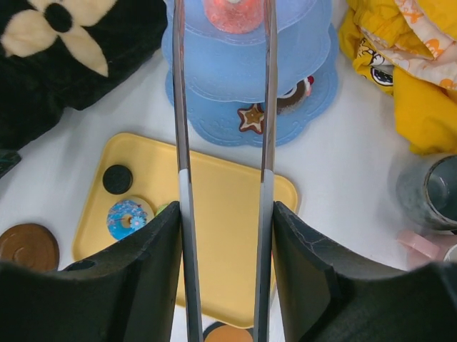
- Along the direction of approach, how far does the star biscuit at x=250, y=117 lie ahead of the tips? Roughly is fine. Write numbers in words.
- Twenty-seven centimetres.
- Along the direction of approach, how far does the grey mug at x=449, y=189 lie ahead of the tips? Roughly is fine. Write numbers in words.
- Sixteen centimetres.
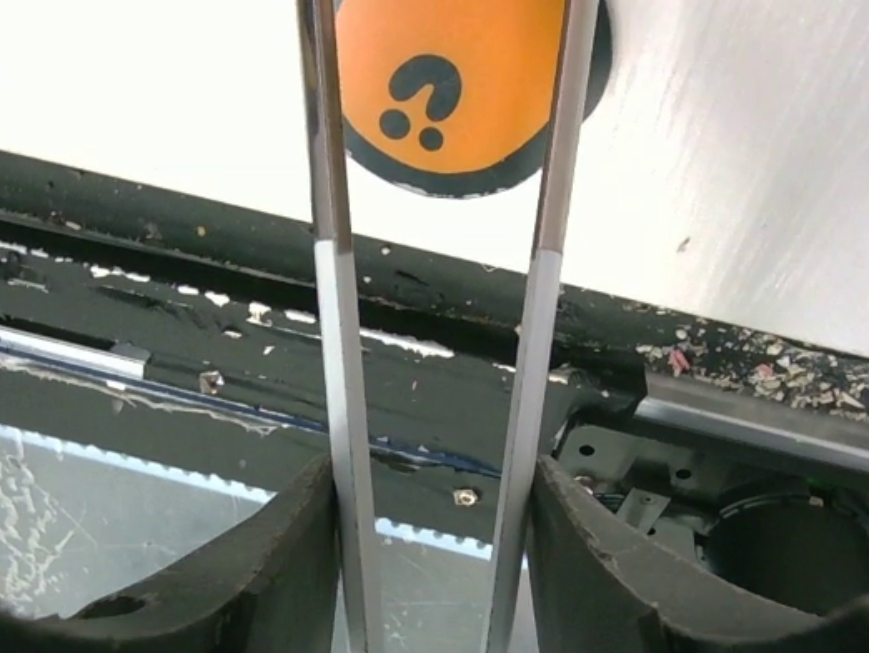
- Along the direction of approach, how far does the orange coaster at x=451, y=70 lie ahead of the tips? Roughly is fine. Write numbers in words.
- Twelve centimetres.
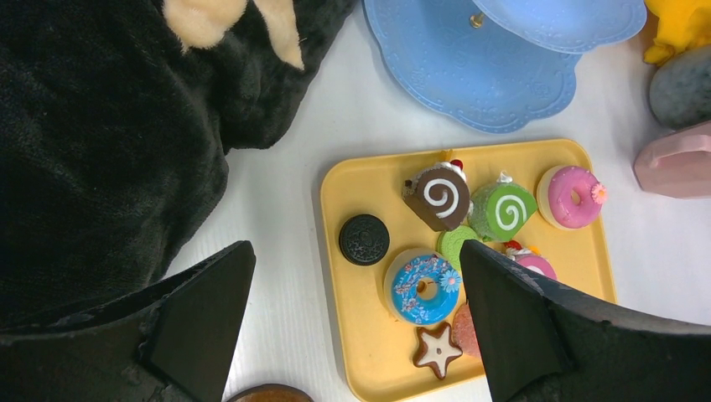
- Along the direction of approach, how far does the tray at x=336, y=193 lie ahead of the tips? Roughly is fine. Write numbers in words.
- Fourteen centimetres.
